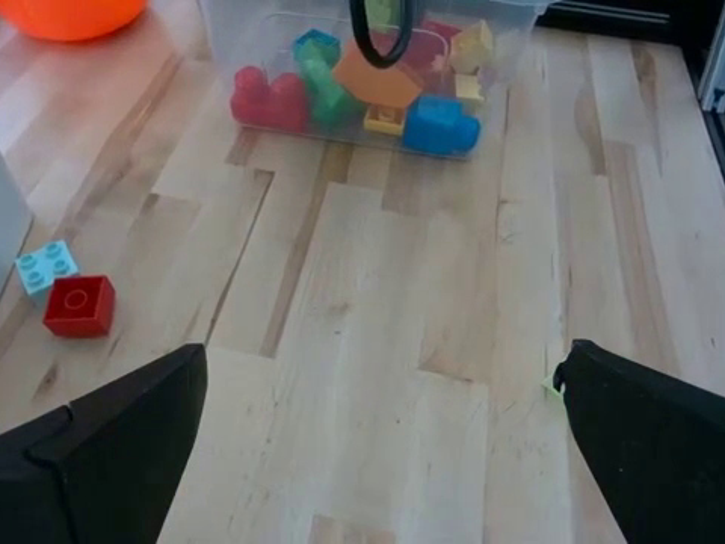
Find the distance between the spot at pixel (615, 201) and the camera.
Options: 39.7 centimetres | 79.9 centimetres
39.7 centimetres

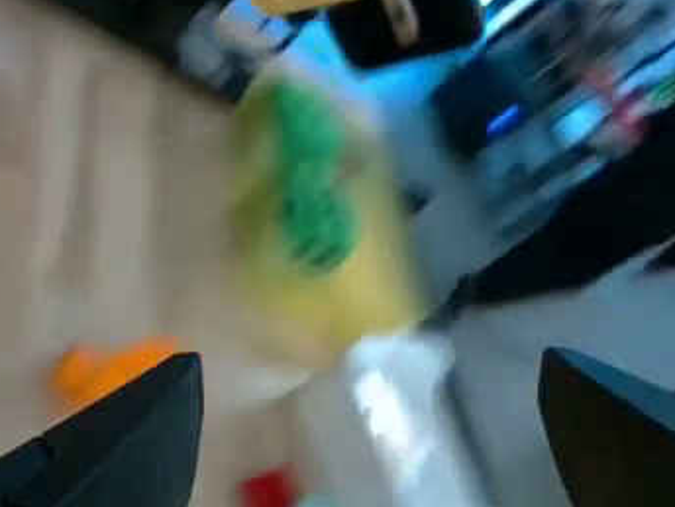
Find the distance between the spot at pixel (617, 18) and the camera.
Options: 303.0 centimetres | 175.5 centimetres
303.0 centimetres

